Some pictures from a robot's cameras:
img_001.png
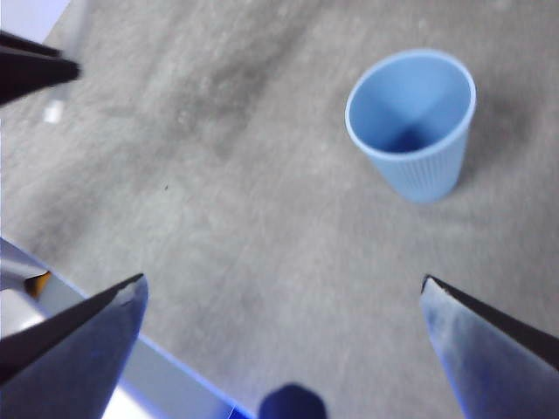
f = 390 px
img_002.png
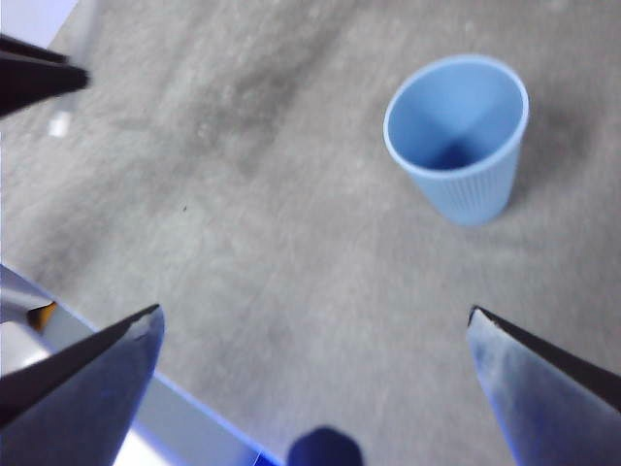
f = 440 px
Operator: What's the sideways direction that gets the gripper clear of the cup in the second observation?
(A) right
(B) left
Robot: (B) left
